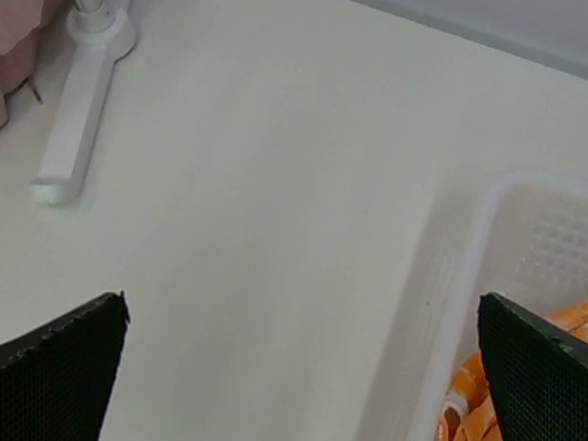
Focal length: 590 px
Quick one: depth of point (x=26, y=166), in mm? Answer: 501
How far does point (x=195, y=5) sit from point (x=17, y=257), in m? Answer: 0.300
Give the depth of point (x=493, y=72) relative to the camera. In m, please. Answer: 0.559
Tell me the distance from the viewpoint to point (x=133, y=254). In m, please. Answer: 0.467
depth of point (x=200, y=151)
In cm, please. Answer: 51.1
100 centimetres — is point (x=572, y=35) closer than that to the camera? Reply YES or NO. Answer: YES
